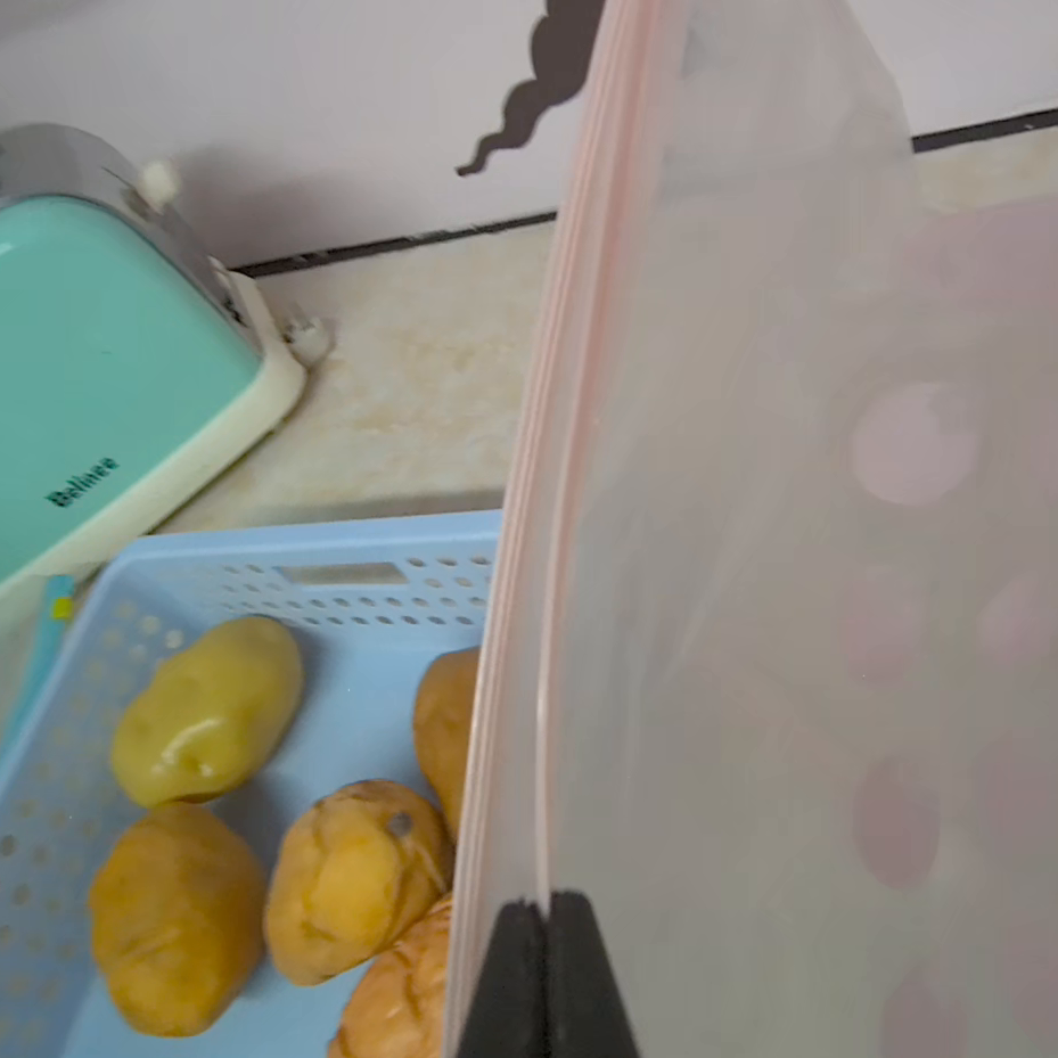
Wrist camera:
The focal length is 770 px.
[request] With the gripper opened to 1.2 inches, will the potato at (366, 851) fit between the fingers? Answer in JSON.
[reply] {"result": false}
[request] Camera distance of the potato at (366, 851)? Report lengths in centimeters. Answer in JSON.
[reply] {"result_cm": 25.7}
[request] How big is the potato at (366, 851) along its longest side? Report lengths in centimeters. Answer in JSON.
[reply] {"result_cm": 7.4}
